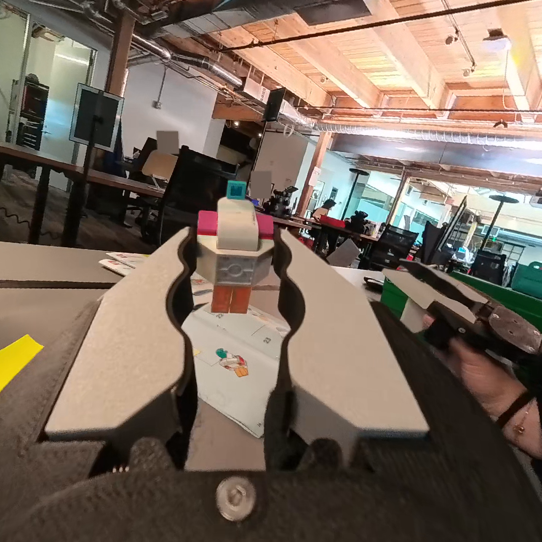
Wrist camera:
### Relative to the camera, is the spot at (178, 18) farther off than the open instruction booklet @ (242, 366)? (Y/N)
Y

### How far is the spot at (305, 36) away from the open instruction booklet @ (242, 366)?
Estimated: 494.8 cm.

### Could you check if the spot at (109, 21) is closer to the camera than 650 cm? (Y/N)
Y

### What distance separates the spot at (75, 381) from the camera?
Looks like 6.8 cm.

